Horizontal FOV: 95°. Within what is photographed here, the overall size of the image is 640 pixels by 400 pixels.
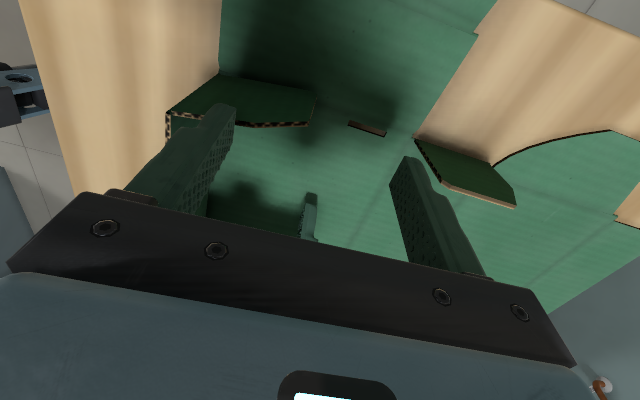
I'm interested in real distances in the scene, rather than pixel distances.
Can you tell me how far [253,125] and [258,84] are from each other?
55 mm

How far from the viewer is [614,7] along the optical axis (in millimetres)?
864

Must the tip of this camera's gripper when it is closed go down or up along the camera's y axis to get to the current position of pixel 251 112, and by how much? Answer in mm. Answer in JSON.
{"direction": "up", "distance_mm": 19}

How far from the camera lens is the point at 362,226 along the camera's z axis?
271mm

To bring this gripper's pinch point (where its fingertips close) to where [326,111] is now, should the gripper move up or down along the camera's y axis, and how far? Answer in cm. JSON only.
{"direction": "up", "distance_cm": 3.5}

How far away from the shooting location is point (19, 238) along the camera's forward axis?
1495 mm

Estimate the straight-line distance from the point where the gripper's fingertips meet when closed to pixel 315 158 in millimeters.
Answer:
77

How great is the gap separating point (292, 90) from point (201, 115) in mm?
66

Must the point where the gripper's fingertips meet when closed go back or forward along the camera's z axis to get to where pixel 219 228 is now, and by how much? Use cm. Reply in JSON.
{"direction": "back", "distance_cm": 8.7}

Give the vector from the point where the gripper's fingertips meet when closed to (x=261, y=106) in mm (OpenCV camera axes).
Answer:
(-31, -24, 8)

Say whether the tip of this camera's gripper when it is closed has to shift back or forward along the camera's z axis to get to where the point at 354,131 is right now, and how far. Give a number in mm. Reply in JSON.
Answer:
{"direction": "forward", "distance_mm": 61}

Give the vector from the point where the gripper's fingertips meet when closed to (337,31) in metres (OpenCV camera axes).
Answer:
(0.011, -0.070, 0.018)

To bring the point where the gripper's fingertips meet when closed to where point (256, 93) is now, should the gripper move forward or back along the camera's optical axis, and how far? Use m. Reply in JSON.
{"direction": "forward", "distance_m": 0.021}

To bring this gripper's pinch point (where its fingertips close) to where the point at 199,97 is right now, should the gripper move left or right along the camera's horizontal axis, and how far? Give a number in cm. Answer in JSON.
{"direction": "left", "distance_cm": 6.3}

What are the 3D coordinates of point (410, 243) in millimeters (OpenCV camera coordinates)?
(38, 18, 123)

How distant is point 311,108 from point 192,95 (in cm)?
6.4

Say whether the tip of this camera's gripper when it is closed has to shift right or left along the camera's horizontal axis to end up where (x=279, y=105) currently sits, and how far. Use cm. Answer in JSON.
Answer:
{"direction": "left", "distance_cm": 2.2}

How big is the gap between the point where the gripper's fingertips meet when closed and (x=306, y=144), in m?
0.072

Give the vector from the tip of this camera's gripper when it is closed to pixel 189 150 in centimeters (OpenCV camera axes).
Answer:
(-4.4, 0.9, -4.9)

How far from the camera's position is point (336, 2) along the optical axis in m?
0.158
